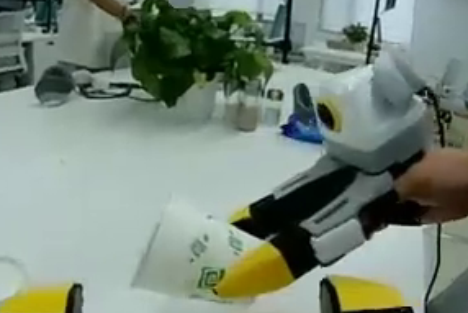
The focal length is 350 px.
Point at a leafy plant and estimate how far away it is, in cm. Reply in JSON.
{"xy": [182, 48], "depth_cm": 73.6}
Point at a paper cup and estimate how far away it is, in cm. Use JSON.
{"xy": [193, 246], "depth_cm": 21.0}
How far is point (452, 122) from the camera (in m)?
3.29
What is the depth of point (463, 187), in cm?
19.5
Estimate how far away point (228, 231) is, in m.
0.23
